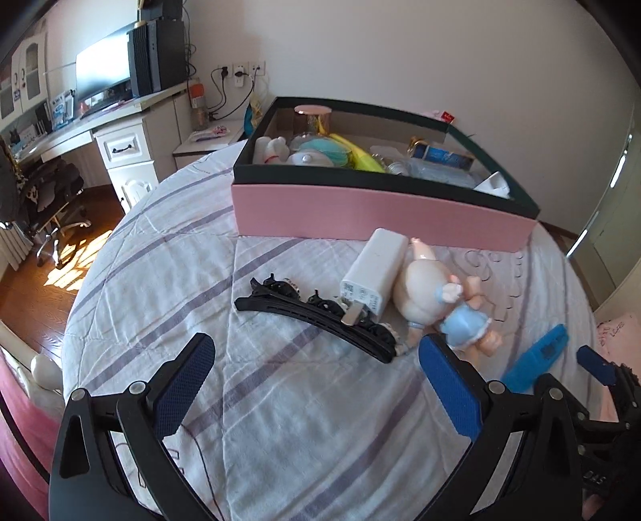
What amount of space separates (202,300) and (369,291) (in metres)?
0.102

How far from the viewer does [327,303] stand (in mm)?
134

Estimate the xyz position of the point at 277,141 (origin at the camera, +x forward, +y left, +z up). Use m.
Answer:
(0.188, 0.032, 0.102)

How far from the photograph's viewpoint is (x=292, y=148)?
8.87 inches

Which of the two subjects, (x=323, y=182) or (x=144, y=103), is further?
(x=144, y=103)

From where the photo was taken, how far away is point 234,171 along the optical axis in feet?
0.492

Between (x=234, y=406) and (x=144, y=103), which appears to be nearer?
(x=234, y=406)

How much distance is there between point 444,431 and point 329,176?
6.77 inches

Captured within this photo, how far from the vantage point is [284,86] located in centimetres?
104.6

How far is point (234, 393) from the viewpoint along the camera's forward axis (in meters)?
0.110

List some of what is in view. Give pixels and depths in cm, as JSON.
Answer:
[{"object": "black hair clip", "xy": [317, 321], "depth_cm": 13.0}, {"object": "pink box", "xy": [381, 215], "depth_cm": 17.5}, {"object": "white charger", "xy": [375, 277], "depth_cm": 12.3}, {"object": "doll", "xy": [433, 299], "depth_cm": 11.9}, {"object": "quilted table", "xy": [168, 257], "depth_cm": 16.2}]

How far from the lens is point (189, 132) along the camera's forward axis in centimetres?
102.1

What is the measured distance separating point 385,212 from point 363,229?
0.022m

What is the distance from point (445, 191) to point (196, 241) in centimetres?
19.3

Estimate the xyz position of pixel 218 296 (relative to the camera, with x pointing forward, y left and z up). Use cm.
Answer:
(14.7, 6.0, -2.1)

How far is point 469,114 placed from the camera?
1.080m

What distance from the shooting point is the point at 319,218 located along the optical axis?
17.8 centimetres

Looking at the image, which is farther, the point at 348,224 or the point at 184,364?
the point at 348,224
